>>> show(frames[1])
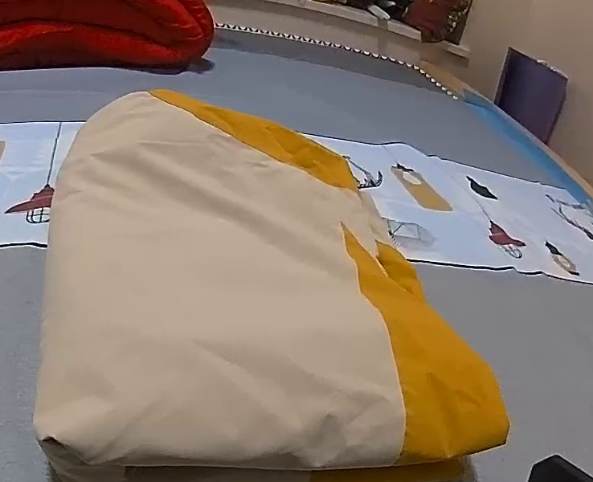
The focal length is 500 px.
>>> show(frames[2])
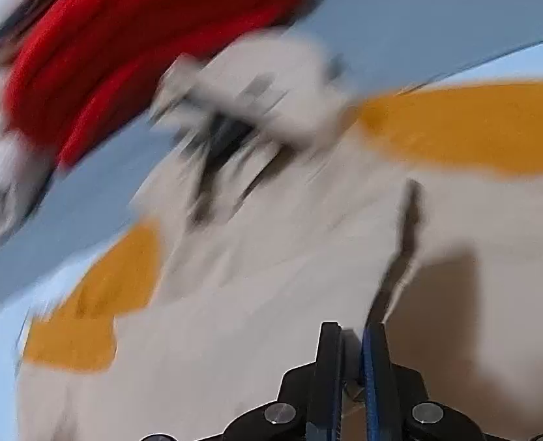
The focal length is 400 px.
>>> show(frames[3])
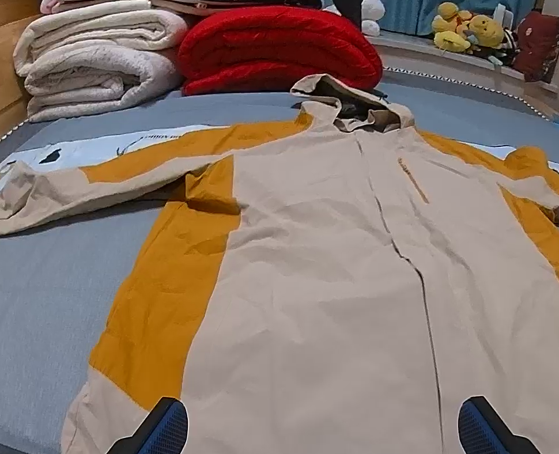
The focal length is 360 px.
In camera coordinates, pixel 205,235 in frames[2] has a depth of 0.344 m.
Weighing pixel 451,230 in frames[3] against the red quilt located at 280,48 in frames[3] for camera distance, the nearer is pixel 451,230 in frames[3].
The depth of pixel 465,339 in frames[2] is 0.200 m.
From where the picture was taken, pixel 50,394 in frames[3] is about 0.252 m away.
